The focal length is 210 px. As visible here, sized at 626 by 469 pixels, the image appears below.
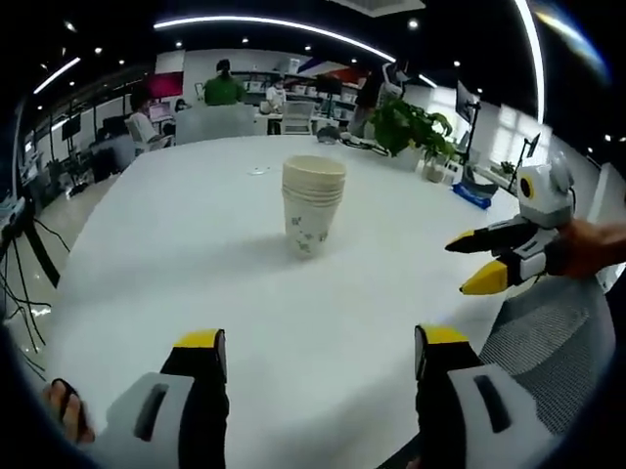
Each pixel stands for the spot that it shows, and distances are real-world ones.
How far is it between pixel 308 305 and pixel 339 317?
3.6 cm

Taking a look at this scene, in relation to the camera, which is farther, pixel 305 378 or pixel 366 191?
pixel 366 191

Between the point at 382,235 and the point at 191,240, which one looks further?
the point at 382,235

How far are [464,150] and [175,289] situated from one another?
2.462 metres

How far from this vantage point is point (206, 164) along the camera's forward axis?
55.0cm

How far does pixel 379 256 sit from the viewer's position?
299 mm

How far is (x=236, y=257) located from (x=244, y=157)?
1.626 feet

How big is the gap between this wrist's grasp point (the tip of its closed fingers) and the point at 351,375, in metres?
0.088

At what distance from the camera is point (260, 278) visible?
0.235 metres

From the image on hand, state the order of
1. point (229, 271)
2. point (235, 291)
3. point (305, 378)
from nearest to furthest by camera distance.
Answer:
1. point (305, 378)
2. point (235, 291)
3. point (229, 271)

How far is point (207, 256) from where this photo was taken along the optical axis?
0.249m

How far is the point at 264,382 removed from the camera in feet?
0.453

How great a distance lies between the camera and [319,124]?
3.044m

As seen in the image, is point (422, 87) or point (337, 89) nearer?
point (337, 89)

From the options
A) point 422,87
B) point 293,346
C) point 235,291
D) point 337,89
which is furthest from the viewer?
point 422,87

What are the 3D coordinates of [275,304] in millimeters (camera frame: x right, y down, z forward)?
(-46, 74, 209)

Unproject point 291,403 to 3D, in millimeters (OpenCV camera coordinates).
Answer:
(-21, 137, 126)

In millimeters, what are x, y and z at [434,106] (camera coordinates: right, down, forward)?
(3352, -3698, 4388)

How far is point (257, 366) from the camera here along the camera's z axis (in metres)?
0.149

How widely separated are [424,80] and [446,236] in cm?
661.7

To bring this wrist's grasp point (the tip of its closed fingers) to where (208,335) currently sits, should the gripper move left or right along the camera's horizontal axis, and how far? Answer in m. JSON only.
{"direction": "left", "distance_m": 0.053}

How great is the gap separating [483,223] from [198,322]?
28.21 inches

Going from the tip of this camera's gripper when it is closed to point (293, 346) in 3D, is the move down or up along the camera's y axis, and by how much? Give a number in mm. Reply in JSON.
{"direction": "down", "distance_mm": 54}

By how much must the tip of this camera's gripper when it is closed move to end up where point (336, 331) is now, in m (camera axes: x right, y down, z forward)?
(0.021, 0.047, 0.067)

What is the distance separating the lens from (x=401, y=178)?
668 mm

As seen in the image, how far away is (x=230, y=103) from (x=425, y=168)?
2.204m

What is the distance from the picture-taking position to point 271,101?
3.278 meters
